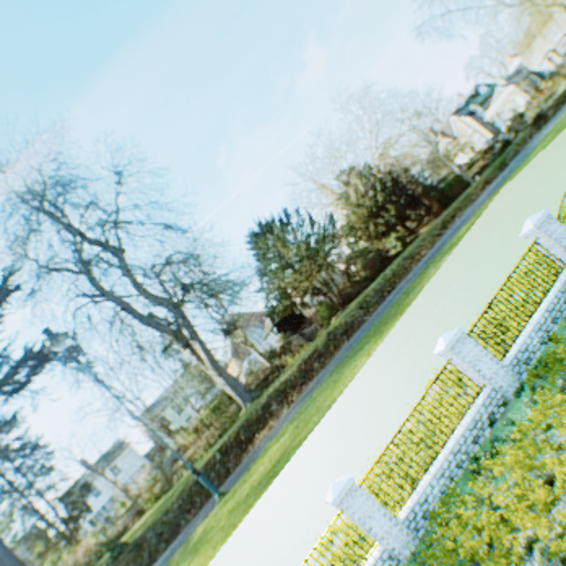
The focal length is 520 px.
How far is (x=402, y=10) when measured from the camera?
191ft

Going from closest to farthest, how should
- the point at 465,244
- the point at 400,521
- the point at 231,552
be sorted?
the point at 400,521
the point at 231,552
the point at 465,244

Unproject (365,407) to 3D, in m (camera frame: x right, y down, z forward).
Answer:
(5.39, 8.29, 34.13)

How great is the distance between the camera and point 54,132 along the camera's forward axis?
61116mm

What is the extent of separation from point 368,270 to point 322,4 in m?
31.4

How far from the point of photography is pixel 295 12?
59956 mm

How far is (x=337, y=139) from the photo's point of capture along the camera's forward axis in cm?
6466

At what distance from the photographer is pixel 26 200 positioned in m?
61.6

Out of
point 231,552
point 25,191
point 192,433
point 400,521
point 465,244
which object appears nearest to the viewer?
point 400,521

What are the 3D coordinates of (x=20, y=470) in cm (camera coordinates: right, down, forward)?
(-3164, 2269, 6138)

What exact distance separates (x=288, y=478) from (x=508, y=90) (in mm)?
47900

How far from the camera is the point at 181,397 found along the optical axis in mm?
68121

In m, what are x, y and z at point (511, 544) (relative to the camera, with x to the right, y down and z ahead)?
(4.30, 4.94, 9.68)

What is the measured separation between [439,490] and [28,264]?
6076 centimetres

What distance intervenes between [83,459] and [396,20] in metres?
63.7

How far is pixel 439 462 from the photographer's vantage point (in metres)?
14.1

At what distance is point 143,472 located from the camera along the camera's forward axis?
65.6 metres

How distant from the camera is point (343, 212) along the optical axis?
6724 centimetres

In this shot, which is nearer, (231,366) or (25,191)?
(25,191)

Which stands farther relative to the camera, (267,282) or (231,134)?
(267,282)

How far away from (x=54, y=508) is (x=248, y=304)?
34.4 meters

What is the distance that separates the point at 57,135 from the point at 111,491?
144 ft

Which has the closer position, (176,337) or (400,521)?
(400,521)
